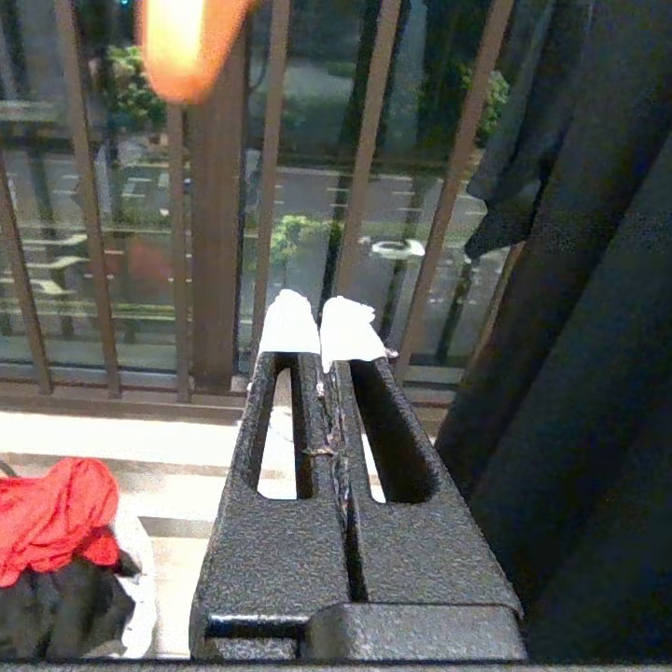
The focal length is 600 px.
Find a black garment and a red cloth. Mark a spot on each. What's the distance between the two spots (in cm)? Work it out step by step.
Black garment: at (40, 619), depth ≈ 81.3 cm
Red cloth: at (40, 524), depth ≈ 86.9 cm
Offset in the image plane ≈ 11.5 cm
Depth offset = 86.9 − 81.3 = 5.6 cm
Straight-line distance = √(offset in the image plane² + depth offset²) = √(11.5² + 5.6²) = 12.8 cm
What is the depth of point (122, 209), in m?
0.934
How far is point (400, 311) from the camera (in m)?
1.029
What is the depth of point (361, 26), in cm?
73.0
